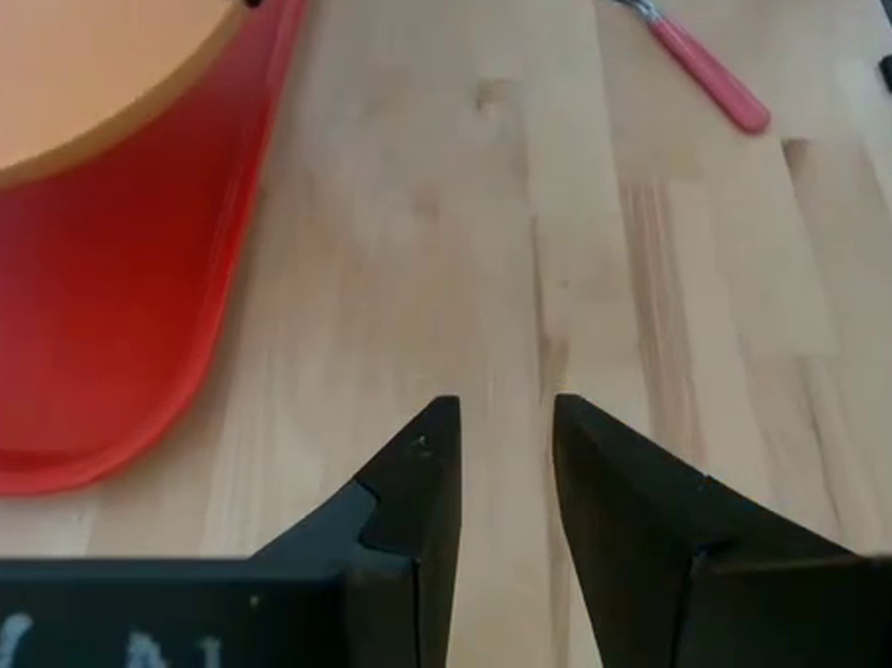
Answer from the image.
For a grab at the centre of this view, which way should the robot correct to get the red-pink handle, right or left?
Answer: right
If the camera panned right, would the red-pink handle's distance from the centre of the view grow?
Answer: no
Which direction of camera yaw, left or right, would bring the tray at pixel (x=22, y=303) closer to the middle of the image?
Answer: left
